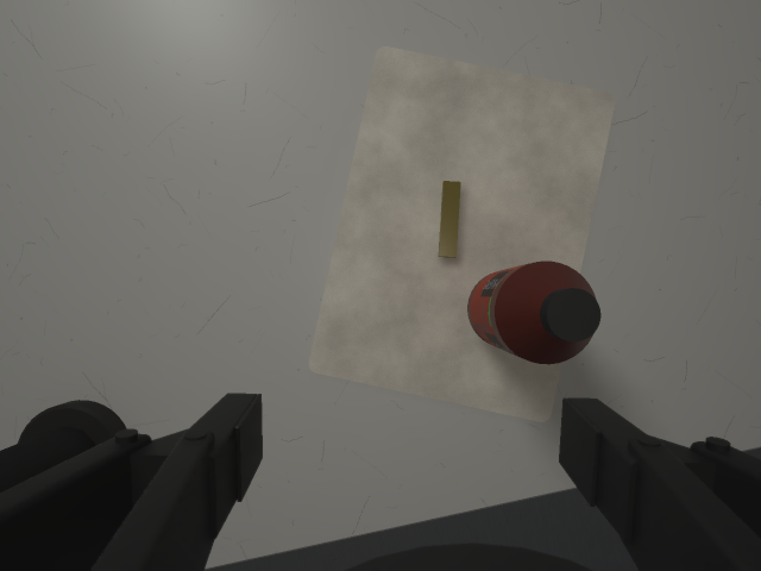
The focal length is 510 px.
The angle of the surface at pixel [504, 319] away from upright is 33 degrees.
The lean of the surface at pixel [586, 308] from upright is 90 degrees.
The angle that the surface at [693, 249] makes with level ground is 0 degrees.
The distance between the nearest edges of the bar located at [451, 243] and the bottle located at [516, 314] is 1.1 inches.
